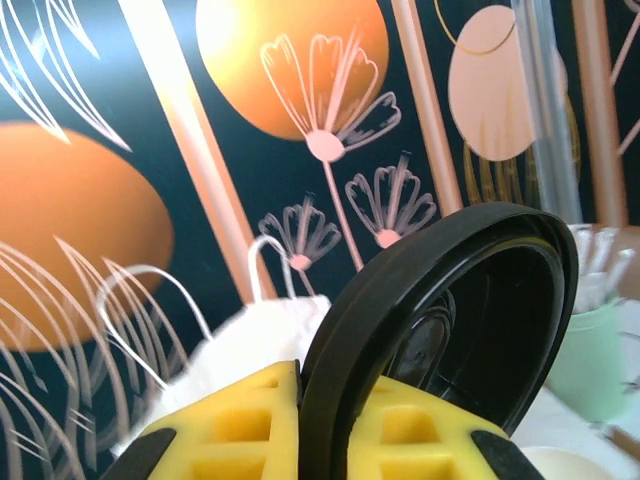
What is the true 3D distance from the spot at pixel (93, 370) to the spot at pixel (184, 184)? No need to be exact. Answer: approximately 23 centimeters
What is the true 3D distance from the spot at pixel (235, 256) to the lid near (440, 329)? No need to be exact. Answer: approximately 39 centimeters
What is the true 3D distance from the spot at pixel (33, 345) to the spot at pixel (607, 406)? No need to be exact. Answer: approximately 66 centimeters
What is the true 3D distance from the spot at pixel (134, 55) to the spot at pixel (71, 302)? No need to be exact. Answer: approximately 27 centimeters
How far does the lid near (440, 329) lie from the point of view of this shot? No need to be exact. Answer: approximately 13 centimeters
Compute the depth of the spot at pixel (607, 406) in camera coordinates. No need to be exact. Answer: approximately 48 centimeters
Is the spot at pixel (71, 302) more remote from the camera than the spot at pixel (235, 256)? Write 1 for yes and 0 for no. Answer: 0
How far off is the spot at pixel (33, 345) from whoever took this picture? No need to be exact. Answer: approximately 41 centimeters
